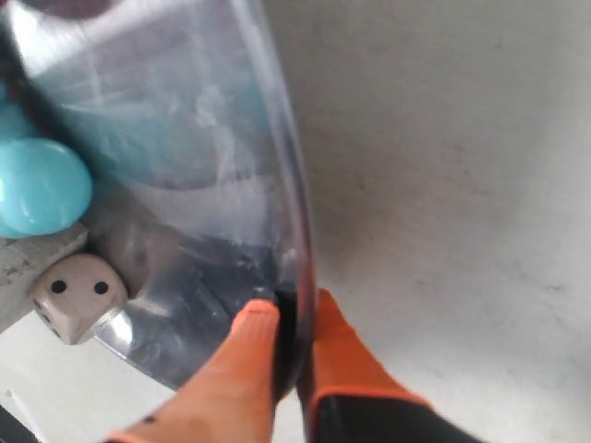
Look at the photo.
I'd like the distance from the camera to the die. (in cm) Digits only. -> 17.5
